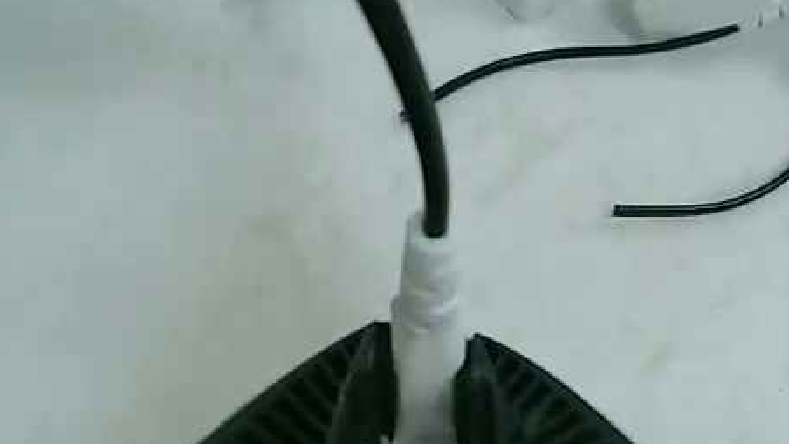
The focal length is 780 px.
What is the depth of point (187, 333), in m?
0.249
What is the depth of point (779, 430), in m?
0.231
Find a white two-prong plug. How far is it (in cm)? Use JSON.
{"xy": [423, 289], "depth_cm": 11.9}
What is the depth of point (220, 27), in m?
0.298
